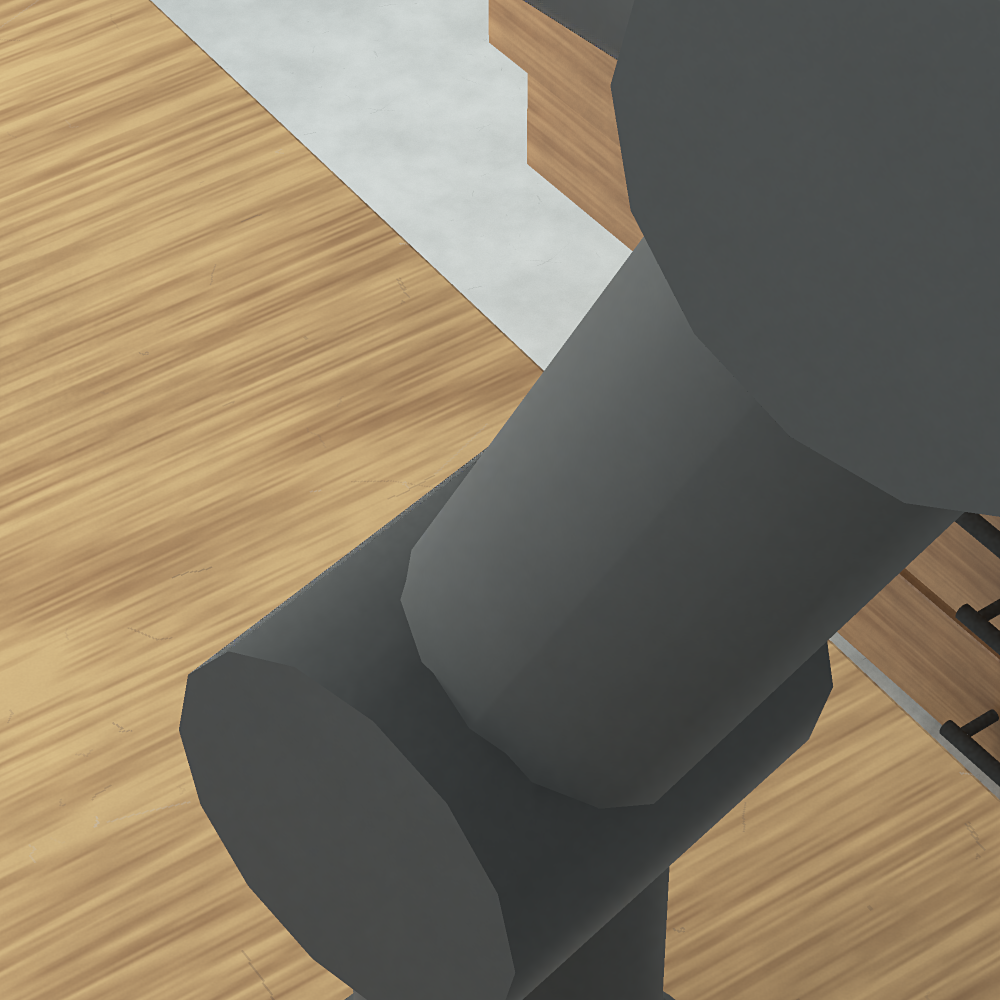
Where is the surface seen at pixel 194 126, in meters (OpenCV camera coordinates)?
(-0.109, -0.133, 1.124)

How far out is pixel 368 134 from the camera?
240.7cm

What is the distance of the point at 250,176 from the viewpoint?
1103 mm

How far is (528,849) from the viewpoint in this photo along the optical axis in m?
0.607

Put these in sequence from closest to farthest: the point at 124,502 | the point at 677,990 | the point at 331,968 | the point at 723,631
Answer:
the point at 723,631, the point at 331,968, the point at 677,990, the point at 124,502

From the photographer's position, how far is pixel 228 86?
114.1cm

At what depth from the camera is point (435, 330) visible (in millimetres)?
1043

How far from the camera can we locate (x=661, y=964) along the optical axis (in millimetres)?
707

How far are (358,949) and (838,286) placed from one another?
260mm

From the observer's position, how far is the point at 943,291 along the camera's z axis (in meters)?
0.427

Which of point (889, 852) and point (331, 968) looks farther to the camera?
point (889, 852)

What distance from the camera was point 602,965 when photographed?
0.678 metres

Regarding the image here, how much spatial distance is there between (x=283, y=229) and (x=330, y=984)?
1.063 feet

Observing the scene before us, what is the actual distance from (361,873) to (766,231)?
0.232 m

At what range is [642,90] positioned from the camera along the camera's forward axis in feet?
1.468

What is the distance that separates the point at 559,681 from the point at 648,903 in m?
0.117

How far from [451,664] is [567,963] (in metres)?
0.099

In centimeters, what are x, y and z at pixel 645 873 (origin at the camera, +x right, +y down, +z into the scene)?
(3.0, 7.7, 64.7)

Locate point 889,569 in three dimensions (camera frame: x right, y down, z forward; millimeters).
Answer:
(66, 12, 534)

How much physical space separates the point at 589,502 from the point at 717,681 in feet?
0.152

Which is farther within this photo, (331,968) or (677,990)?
(677,990)

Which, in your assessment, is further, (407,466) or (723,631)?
(407,466)

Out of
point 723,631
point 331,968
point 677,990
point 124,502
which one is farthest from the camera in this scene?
point 124,502
